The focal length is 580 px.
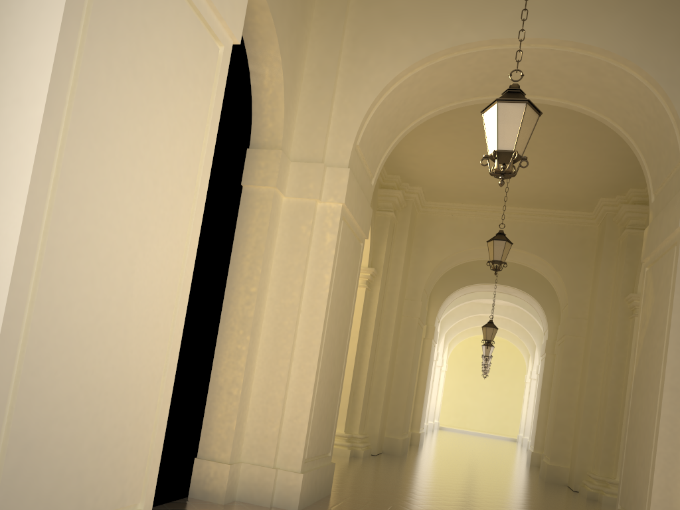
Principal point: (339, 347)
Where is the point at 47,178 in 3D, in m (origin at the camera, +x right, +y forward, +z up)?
(-1.23, 2.45, 0.71)

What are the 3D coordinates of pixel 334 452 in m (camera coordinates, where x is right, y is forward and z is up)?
(-0.12, 12.76, -2.30)

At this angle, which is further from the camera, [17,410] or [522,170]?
[522,170]

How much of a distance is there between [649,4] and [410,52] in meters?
2.57

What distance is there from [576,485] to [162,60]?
40.5 feet

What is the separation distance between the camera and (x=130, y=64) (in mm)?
2869

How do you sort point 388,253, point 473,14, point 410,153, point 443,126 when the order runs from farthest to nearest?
point 388,253
point 410,153
point 443,126
point 473,14

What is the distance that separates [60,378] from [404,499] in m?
6.44

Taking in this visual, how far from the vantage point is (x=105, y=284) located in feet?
9.52

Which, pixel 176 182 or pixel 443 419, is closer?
pixel 176 182

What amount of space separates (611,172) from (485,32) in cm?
643

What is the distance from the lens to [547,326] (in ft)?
61.2

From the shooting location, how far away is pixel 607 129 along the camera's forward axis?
10.1 m

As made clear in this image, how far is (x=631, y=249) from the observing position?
485 inches

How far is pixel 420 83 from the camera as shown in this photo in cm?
723

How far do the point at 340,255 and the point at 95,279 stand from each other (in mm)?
4437

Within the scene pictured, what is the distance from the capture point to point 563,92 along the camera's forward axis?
291 inches

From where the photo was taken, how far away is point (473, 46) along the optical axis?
22.1 feet

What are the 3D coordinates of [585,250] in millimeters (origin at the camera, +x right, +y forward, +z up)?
(6010, 14243, 2378)

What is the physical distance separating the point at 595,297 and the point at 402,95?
818 cm

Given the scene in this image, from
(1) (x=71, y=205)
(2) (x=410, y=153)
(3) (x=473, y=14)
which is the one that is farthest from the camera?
(2) (x=410, y=153)

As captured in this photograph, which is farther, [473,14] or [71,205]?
[473,14]

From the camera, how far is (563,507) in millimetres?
10118
